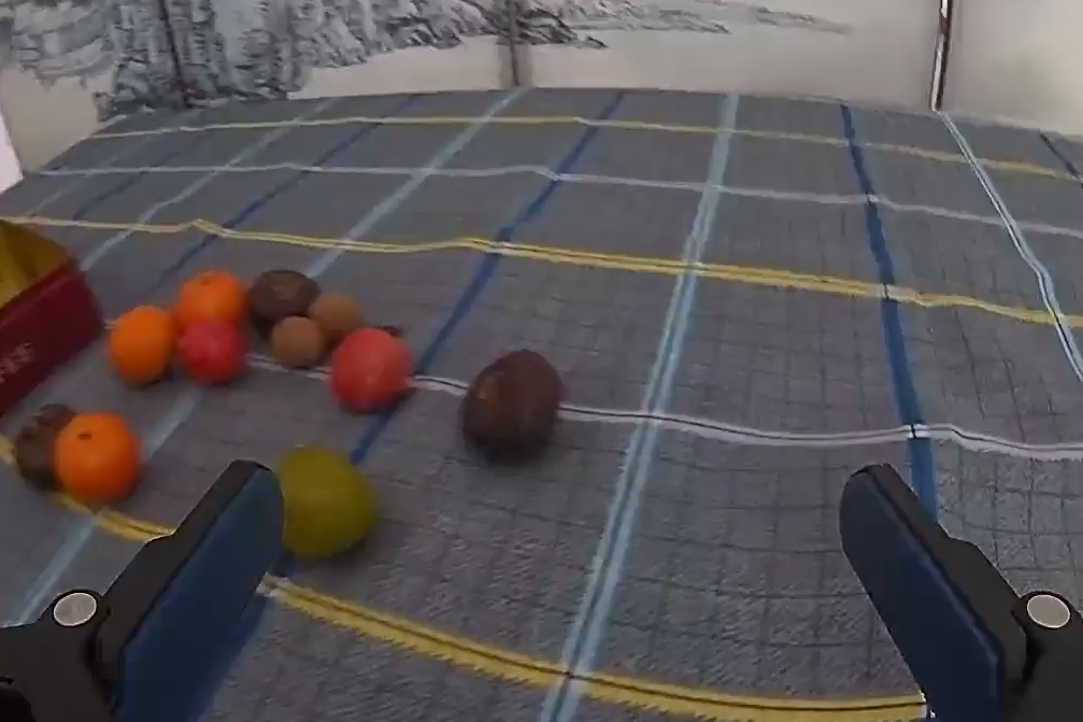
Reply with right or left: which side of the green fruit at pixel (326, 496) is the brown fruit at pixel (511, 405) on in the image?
right
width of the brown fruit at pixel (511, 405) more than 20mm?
yes
